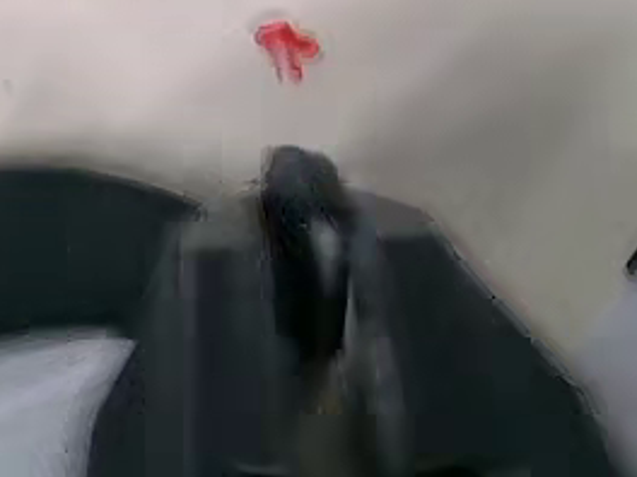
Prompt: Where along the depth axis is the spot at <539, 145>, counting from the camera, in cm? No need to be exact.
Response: 15 centimetres

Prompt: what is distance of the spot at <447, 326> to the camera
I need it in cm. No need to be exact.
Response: 8 centimetres

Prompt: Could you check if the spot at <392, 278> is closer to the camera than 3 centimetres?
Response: Nope

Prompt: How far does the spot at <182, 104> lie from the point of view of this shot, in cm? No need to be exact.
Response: 16 centimetres

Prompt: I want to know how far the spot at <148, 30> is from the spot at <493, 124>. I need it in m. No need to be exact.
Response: 0.06 metres

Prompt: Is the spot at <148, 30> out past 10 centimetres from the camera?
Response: Yep

